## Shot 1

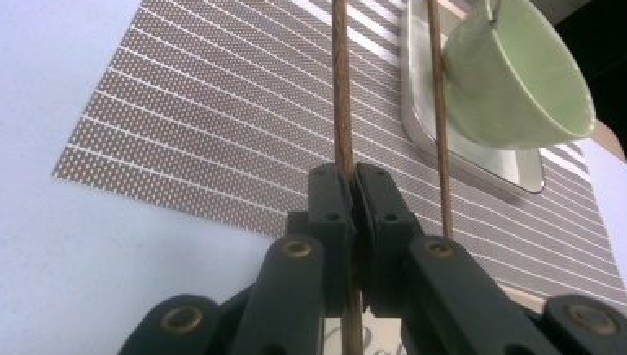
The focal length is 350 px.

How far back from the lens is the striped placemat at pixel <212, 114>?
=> 166 mm
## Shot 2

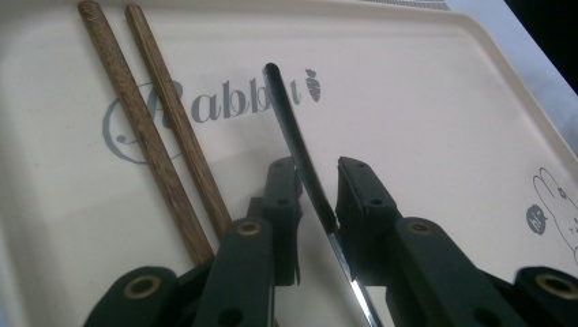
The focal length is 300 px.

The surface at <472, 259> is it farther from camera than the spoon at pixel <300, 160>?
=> yes
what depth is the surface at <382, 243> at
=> 76 mm
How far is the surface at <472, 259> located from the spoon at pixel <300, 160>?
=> 135 mm
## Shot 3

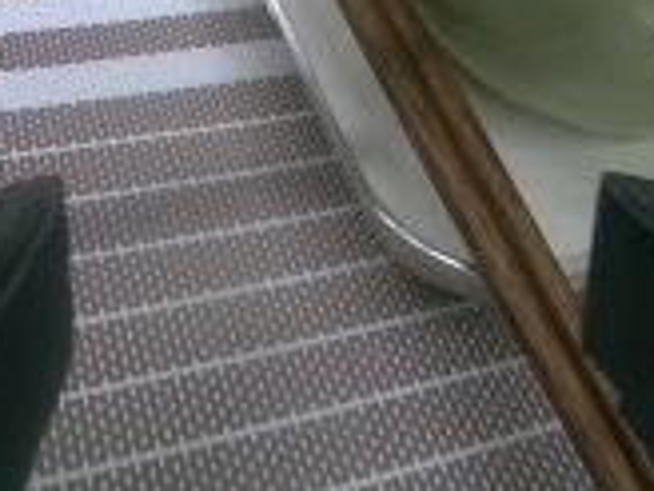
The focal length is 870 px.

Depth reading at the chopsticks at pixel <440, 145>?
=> 157 mm
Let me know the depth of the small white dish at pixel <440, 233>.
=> 166 mm
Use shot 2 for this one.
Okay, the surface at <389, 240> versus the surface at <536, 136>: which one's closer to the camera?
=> the surface at <389, 240>
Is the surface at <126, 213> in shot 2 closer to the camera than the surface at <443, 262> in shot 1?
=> no
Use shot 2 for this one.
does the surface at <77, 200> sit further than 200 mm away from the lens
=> no
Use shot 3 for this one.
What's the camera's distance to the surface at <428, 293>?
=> 164 mm
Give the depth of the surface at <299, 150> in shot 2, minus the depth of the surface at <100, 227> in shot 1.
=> -39 mm
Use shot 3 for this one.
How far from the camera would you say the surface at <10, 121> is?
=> 167 mm
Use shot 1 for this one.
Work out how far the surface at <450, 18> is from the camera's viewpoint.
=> 310 mm
